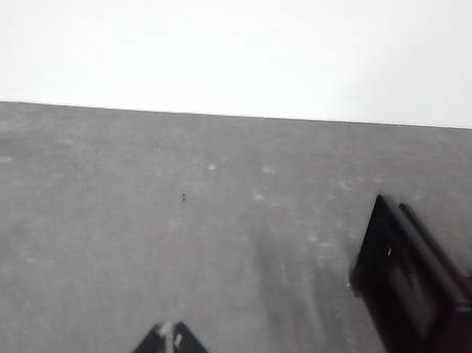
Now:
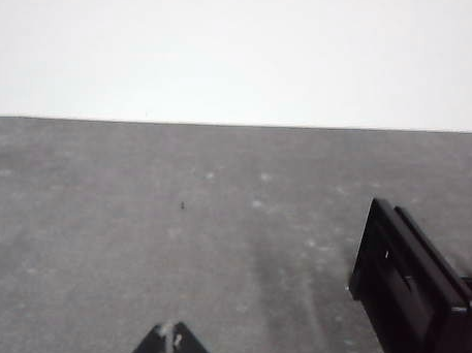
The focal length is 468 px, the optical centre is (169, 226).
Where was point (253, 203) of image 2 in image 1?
[255, 197]
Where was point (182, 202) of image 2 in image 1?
[183, 194]
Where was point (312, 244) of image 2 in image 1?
[313, 239]
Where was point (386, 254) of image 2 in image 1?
[389, 251]
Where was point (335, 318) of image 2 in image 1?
[335, 314]
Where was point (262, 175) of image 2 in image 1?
[265, 168]
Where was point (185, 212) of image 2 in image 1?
[186, 203]
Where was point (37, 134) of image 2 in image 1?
[38, 121]
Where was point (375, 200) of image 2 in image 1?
[380, 197]
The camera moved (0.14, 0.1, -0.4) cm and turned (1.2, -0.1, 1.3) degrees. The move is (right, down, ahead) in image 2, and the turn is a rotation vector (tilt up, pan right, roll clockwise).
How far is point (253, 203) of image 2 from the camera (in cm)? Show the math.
In image 1: (255, 197)
Lens distortion: small
Without the rotation = (255, 197) rotated by (-1.2, 0.1, -1.3) degrees = (255, 205)
Parallax in x = 255 - 253 = 2 px, too small to triangulate
Depth by eye ≈ 48.8 cm
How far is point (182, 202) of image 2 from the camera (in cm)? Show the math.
In image 1: (183, 194)
Lens distortion: small
Without the rotation = (183, 194) rotated by (-1.2, 0.1, -1.3) degrees = (183, 204)
Parallax in y = 204 - 202 = 2 px, too small to triangulate
Depth by eye ≈ 48.8 cm
